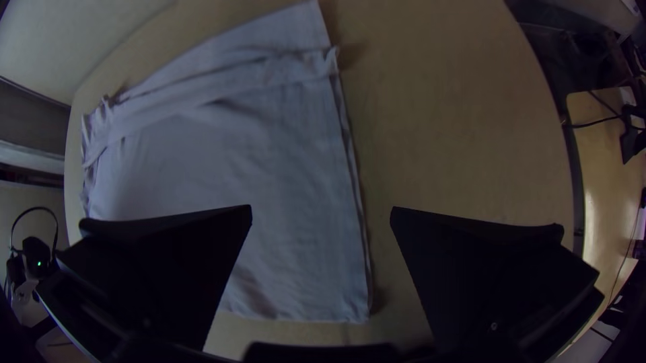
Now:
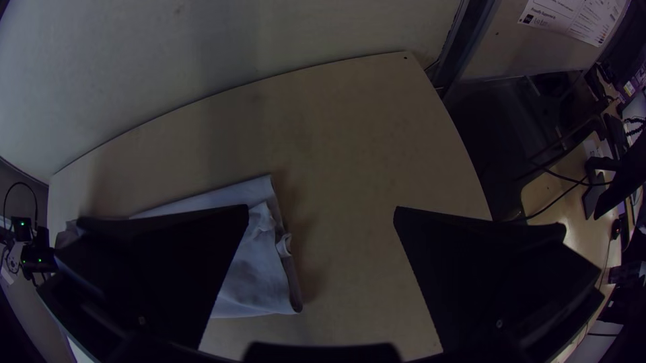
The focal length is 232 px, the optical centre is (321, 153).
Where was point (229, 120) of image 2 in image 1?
out of view
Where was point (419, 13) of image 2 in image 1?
out of view
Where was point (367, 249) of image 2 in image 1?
[424, 71]
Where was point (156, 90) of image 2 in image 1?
out of view
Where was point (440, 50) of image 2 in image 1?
out of view
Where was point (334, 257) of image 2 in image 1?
[386, 75]
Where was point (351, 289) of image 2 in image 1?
[407, 114]
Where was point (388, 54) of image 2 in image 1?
out of view
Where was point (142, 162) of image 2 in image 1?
[177, 26]
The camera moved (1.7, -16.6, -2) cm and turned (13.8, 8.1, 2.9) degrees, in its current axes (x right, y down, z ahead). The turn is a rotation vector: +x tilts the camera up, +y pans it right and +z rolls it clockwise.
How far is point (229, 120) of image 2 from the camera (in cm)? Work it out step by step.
Match in image 1: out of view, so can't triangulate
Depth: about 37.2 cm
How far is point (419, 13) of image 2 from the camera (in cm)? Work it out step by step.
Match in image 1: out of view, so can't triangulate
Depth: about 34.3 cm
